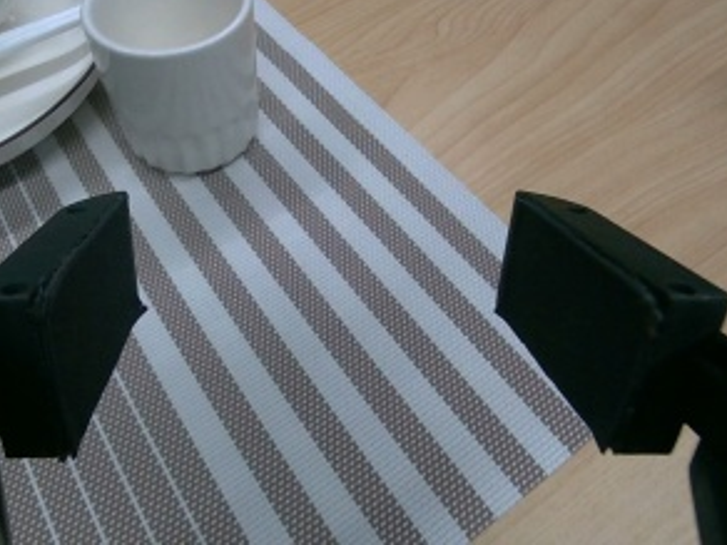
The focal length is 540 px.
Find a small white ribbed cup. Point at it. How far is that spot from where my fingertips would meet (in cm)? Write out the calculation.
Where the fingertips would meet: pixel (310, 223), depth ≈ 10.8 cm
Small white ribbed cup: pixel (173, 60), depth ≈ 18.5 cm
Ahead = object depth - fingertip depth = 18.5 - 10.8 = 7.7 cm
Right of the fingertips ≈ -4.4 cm
Down from the fingertips ≈ -5.9 cm
Straight-line distance = sqrt(ahead^2 + right^2 + down^2) = sqrt(7.7^2 + (-4.4)^2 + (-5.9)^2) = 10.7 cm
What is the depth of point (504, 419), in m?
0.185
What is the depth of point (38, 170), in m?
0.246
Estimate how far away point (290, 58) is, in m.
0.283
